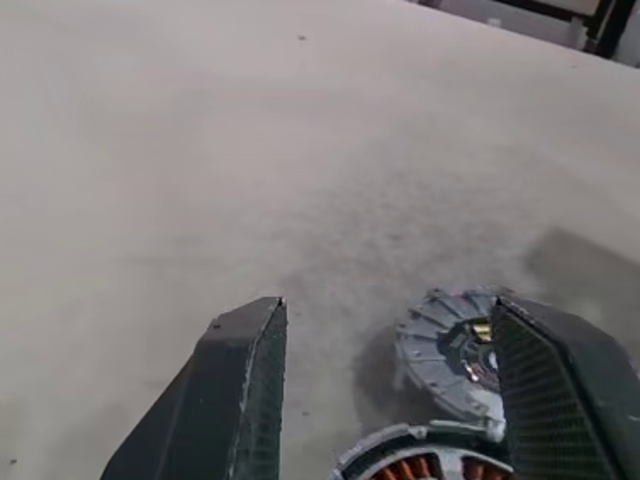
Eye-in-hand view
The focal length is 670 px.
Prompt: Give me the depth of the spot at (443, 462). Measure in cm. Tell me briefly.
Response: The spot at (443, 462) sits about 18.7 centimeters away.

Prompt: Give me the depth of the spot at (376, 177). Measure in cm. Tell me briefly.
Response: The spot at (376, 177) sits about 37.5 centimeters away.

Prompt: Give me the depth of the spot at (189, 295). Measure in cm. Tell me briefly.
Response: The spot at (189, 295) sits about 28.4 centimeters away.

